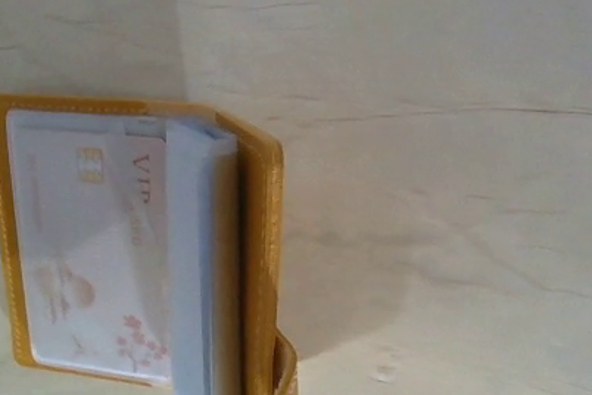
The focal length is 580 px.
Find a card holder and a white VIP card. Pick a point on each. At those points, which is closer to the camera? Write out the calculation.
Card holder: at (261, 342), depth ~ 14.3 cm
White VIP card: at (90, 212), depth ~ 19.1 cm
Compare the depths: 14.3 < 19.1
Answer: card holder
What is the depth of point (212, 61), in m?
0.176
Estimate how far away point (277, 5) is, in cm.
16.6
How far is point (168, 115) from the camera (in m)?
0.180
